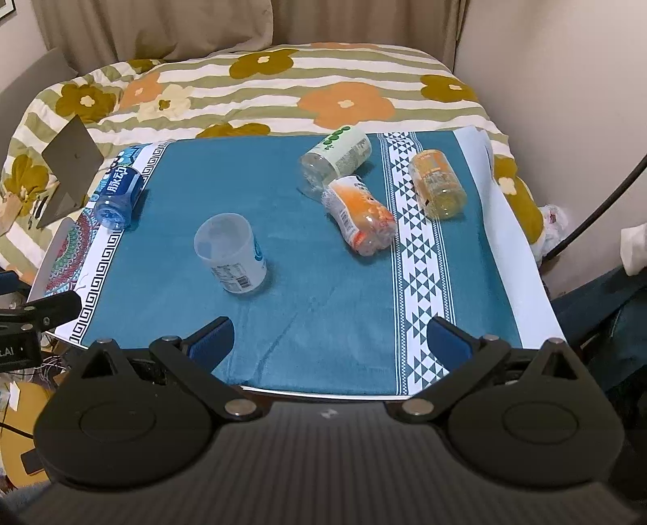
(1) If a tool sweeps the green-label bottle seen at (335, 155) rightward in the camera image, does the green-label bottle seen at (335, 155) get closer to the yellow bottle seen at (436, 183)?
Solution: yes
(2) Panning a tight window horizontally from the yellow bottle seen at (436, 183) toward the blue bottle seen at (119, 194): is that a pan to the left or right?
Solution: left
(3) Reading across the image the way English is read, which one comes earlier, the green-label bottle seen at (335, 155) or the blue bottle seen at (119, 194)?
Solution: the blue bottle
